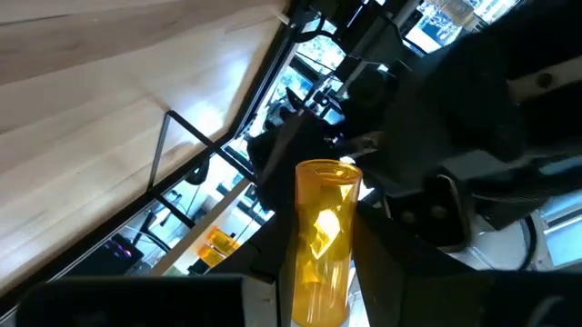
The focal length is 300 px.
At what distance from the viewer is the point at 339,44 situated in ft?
1.624

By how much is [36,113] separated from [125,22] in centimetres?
9.7

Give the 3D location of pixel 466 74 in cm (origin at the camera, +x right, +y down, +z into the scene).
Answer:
(7.8, -4.2, 13.6)

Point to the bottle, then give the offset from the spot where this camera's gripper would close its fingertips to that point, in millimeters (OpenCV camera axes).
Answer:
(320, 245), offset (-3, 9, -11)

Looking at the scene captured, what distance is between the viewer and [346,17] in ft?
1.564

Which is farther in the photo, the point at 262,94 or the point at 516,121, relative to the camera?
the point at 262,94

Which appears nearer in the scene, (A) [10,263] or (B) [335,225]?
(B) [335,225]

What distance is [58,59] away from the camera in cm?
20.7

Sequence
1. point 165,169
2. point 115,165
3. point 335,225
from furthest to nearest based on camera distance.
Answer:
point 165,169 → point 115,165 → point 335,225

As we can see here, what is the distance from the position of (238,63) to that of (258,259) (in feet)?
1.527

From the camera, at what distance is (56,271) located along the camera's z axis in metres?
0.402

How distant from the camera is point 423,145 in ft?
0.489

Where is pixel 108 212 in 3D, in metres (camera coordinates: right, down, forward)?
(-0.290, 0.074, 0.450)

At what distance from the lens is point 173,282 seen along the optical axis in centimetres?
3.5

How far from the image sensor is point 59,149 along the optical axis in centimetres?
26.9

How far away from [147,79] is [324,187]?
11.23 inches

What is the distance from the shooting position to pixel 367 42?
1.536 ft

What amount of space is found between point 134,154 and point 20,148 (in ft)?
0.534
